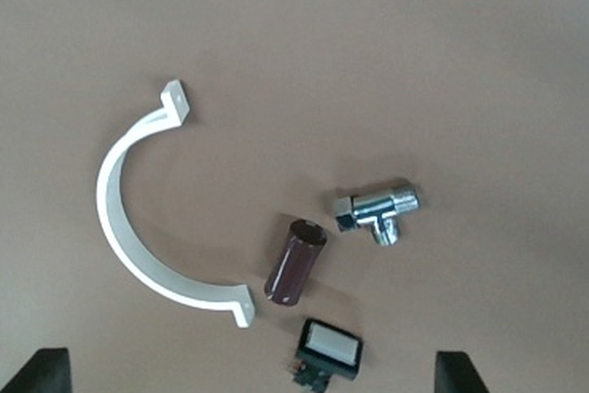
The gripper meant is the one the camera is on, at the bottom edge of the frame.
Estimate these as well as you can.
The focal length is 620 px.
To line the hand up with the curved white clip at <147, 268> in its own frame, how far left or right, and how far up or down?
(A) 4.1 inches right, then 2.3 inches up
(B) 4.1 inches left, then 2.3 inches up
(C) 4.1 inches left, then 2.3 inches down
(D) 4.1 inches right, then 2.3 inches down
C
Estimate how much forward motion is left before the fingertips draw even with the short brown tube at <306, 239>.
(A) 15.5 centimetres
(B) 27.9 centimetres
B
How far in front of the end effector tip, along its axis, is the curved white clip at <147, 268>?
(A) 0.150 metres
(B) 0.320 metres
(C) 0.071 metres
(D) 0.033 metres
B
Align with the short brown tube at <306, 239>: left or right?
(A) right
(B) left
A
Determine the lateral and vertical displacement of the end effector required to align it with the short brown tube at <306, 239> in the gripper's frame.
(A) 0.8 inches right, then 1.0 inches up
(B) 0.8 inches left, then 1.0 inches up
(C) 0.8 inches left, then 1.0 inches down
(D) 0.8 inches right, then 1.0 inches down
D
